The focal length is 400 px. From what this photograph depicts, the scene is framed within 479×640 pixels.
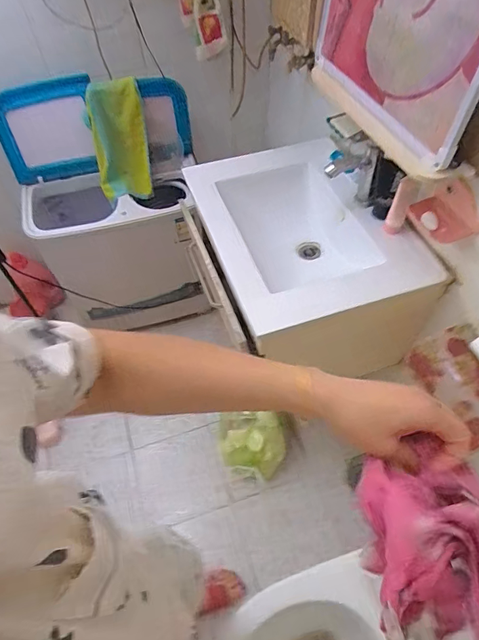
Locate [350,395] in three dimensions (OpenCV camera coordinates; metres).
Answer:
(0.101, 0.069, 0.364)

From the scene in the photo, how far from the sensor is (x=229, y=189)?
41.62 inches

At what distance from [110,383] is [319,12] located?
99.0 cm

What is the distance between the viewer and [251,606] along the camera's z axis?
2.906 feet

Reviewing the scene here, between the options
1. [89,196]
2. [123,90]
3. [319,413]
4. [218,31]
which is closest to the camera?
[319,413]

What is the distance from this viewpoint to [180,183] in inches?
50.73

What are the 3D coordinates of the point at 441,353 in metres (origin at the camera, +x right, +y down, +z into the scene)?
(0.413, 0.068, 0.821)

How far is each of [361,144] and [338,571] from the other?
0.93m

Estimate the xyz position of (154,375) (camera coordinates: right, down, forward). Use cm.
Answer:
(-7.7, 5.0, 36.4)

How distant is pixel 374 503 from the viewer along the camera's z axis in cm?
33.2

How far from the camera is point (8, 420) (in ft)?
0.68

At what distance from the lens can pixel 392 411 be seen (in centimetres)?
35.5

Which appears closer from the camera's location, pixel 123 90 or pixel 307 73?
pixel 123 90

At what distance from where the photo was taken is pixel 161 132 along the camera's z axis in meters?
1.25

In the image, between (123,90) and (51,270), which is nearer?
(123,90)

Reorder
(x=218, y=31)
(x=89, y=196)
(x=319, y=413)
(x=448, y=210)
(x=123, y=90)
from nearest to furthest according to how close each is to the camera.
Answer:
(x=319, y=413) → (x=448, y=210) → (x=123, y=90) → (x=218, y=31) → (x=89, y=196)

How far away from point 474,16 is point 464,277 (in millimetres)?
437

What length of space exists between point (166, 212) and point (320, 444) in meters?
0.94

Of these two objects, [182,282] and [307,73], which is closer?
[307,73]

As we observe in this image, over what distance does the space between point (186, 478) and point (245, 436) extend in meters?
0.29

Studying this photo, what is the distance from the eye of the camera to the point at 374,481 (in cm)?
33.8

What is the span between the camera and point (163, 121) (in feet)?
3.96

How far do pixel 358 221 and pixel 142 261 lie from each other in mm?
730
